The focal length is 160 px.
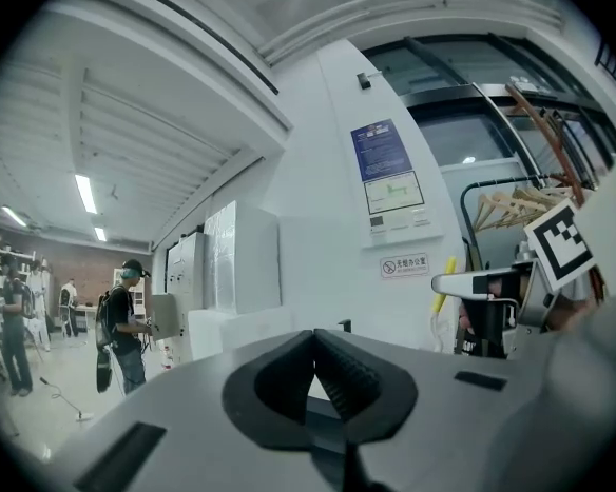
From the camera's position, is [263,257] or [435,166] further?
[263,257]

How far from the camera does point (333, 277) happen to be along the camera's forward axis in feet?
3.063

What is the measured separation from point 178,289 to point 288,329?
1.021 meters

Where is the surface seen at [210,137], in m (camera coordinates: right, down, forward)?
(-1.081, -1.207, 1.406)

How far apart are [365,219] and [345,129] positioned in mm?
768

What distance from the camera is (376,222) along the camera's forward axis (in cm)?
81.6

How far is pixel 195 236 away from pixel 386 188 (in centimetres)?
134.2

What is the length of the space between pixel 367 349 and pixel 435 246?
2.823ft

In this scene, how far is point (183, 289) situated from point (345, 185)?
1.469 meters

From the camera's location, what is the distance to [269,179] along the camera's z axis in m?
1.426

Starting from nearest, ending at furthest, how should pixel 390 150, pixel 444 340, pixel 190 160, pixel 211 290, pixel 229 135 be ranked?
pixel 444 340
pixel 390 150
pixel 211 290
pixel 229 135
pixel 190 160

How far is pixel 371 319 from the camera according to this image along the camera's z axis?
776mm

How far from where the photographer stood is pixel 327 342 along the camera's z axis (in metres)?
0.087

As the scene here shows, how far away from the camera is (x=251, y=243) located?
0.966 metres

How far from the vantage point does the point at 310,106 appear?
52.87 inches

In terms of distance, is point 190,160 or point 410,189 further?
point 190,160

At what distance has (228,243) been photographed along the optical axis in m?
0.898

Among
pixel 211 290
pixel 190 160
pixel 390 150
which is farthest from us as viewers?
pixel 190 160

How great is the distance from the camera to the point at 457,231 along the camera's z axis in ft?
1.988

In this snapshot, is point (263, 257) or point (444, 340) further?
point (263, 257)

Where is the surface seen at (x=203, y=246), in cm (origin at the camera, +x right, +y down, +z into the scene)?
(-80.5, -0.1, 109.6)

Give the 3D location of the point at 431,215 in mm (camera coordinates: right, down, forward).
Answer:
(617, -155, 668)

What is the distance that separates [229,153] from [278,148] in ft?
2.575
